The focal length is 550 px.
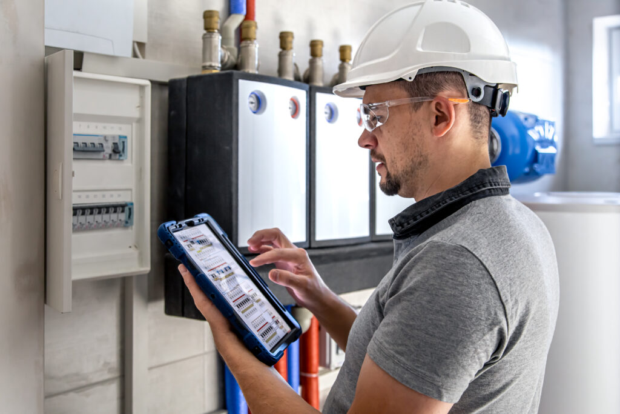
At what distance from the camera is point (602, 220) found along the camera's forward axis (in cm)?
153

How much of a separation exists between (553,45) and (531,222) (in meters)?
2.27

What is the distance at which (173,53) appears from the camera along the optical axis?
1.38m

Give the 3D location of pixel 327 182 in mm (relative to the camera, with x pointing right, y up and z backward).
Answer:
(45, 65, -1445)

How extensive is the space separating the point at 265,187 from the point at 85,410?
0.65m

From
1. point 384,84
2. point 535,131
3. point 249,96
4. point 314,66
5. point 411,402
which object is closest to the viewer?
point 411,402

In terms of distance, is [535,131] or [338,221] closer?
[338,221]

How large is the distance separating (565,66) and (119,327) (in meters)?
2.55

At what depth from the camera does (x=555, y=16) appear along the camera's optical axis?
2.76m

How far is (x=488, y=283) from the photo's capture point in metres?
0.64

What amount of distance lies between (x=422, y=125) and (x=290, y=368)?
0.95 meters

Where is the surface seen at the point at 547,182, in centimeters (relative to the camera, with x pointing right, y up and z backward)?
(118, 12, -275)

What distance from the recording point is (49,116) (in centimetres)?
90

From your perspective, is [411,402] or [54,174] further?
[54,174]

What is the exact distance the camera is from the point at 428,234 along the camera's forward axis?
0.79 metres

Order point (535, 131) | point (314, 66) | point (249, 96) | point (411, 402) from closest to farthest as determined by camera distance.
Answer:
point (411, 402) < point (249, 96) < point (314, 66) < point (535, 131)

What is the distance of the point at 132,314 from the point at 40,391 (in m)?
0.40

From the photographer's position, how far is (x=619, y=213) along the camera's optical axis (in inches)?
60.1

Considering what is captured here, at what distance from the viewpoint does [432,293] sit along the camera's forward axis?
640 mm

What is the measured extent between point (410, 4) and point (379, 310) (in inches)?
19.2

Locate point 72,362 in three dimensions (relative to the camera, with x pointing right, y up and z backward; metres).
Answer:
(-0.53, -0.34, -1.22)

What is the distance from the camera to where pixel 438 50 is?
82 centimetres

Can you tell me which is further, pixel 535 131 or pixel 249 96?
pixel 535 131
